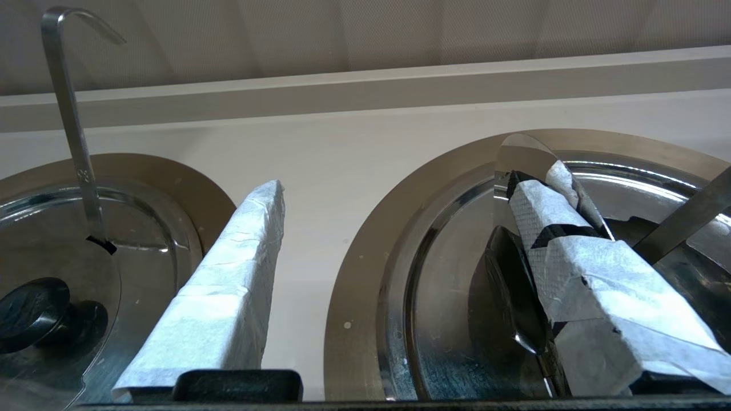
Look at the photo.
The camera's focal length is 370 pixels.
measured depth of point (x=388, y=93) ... 11.2 inches
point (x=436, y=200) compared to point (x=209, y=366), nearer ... point (x=209, y=366)
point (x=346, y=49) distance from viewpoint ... 11.1 inches
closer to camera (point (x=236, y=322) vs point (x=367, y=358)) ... point (x=236, y=322)
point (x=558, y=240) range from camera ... 3.6 inches
